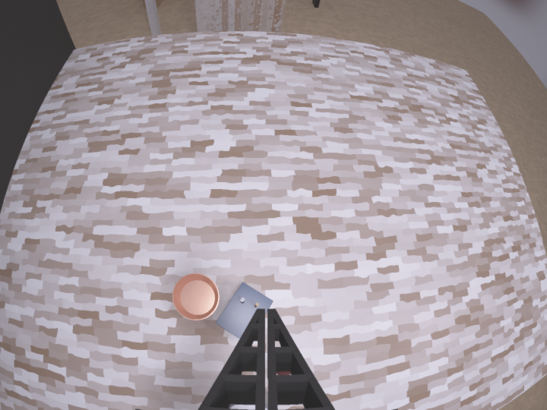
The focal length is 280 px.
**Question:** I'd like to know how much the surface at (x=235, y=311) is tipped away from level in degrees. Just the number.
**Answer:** 0

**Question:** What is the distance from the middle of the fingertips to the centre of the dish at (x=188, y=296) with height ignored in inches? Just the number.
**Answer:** 3.6

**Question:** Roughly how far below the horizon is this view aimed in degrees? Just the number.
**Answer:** 66

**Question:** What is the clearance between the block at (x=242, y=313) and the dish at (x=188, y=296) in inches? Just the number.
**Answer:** 0.4

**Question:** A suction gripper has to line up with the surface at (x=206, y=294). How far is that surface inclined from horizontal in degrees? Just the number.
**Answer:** 0

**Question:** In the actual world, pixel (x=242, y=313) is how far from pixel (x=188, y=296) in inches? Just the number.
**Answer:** 3.7

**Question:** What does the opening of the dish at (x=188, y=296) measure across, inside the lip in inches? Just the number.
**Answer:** 2.8

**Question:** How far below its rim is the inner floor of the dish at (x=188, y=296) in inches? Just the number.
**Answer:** 0.8

